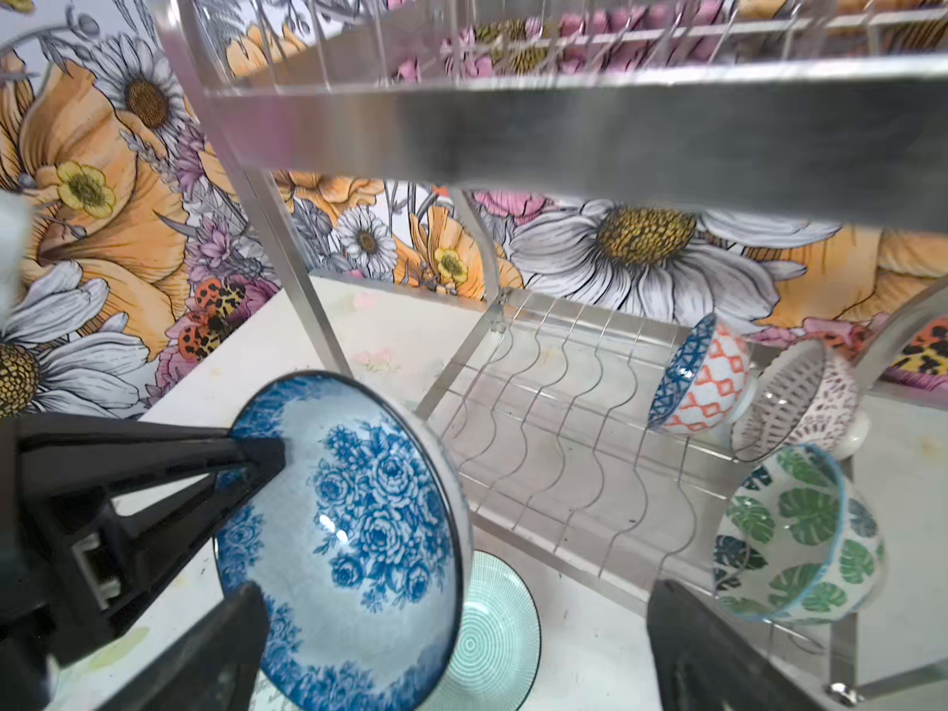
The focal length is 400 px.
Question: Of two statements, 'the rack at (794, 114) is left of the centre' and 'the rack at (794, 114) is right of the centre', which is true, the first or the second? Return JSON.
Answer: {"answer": "the second"}

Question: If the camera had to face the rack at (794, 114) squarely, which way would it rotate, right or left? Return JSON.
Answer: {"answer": "right"}

